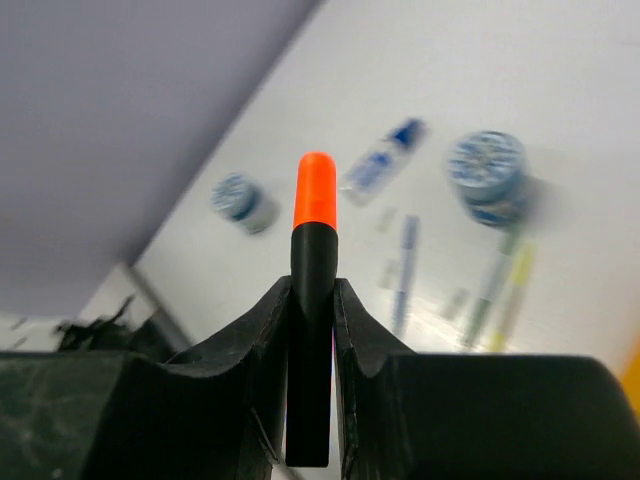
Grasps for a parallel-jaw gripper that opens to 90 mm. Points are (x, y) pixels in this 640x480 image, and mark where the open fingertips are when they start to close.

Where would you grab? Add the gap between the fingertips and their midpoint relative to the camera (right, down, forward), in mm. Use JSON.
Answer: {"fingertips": [[448, 193], [535, 159]], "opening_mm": 84, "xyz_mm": [155, -57, 375]}

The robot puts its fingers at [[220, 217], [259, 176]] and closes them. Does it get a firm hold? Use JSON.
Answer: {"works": true}

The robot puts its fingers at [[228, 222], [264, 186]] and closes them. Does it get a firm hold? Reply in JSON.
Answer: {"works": true}

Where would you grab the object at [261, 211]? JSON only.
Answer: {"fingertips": [[225, 225], [260, 179]]}

